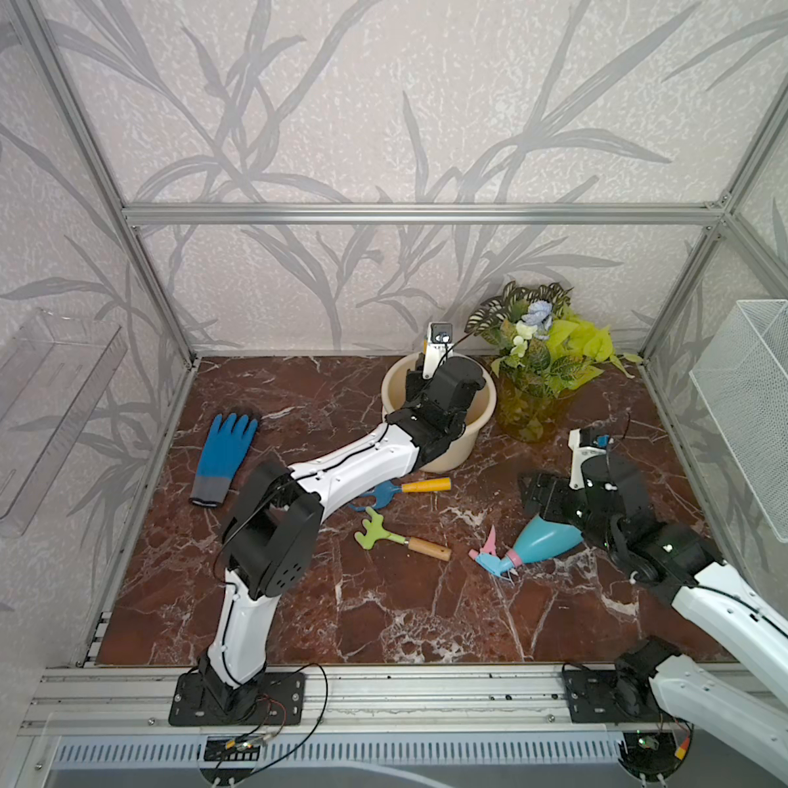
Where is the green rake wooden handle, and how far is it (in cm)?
(375, 530), 92.9 cm
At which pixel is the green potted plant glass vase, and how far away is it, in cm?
(546, 352), 93.8 cm
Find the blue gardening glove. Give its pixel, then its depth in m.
(225, 446), 1.045 m
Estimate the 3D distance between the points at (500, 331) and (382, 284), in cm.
32.9
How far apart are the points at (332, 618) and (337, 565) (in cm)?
9.1
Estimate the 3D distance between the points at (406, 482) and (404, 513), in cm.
6.7
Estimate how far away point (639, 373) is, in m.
1.210
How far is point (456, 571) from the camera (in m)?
0.884
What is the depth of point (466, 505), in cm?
96.8
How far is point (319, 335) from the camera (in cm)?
123.6
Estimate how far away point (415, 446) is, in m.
0.635
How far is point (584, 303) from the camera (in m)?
1.169
